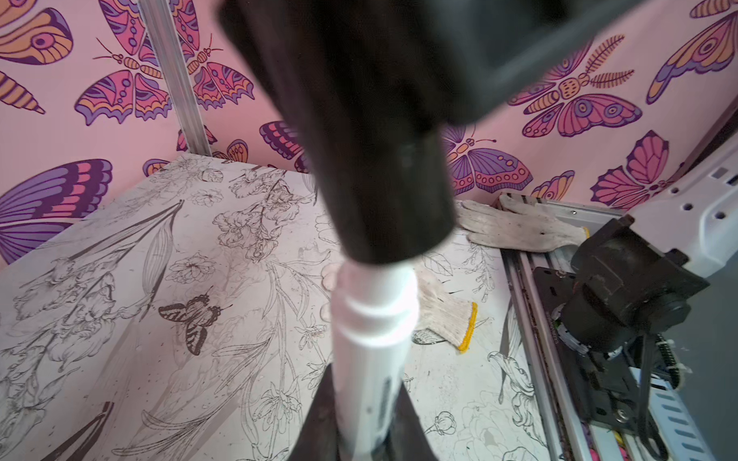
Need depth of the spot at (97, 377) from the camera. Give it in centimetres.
28.0cm
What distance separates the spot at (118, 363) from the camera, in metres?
0.292m
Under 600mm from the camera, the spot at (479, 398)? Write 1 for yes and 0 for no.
1
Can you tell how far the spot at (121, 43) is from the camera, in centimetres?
47.1cm
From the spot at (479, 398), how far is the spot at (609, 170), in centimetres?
50.1cm
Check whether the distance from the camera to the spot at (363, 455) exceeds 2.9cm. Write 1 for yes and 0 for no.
1
